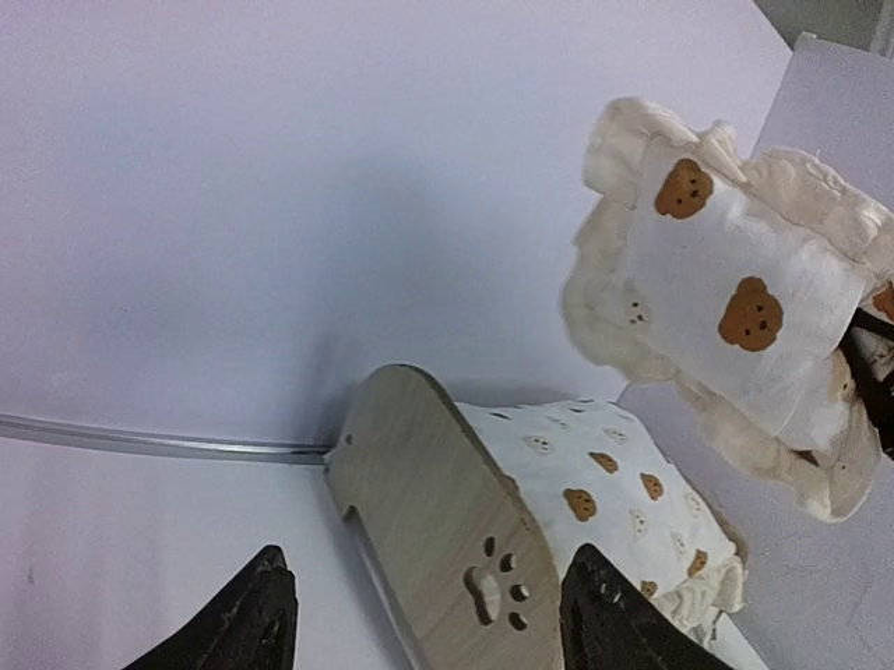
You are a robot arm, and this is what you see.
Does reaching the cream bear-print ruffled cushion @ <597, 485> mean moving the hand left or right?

right

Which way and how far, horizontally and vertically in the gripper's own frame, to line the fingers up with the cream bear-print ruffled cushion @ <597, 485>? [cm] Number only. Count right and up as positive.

(+17.1, -26.2)

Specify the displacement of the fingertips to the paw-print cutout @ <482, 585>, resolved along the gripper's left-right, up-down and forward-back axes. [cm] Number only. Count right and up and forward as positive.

(+3.8, -24.1, +15.7)

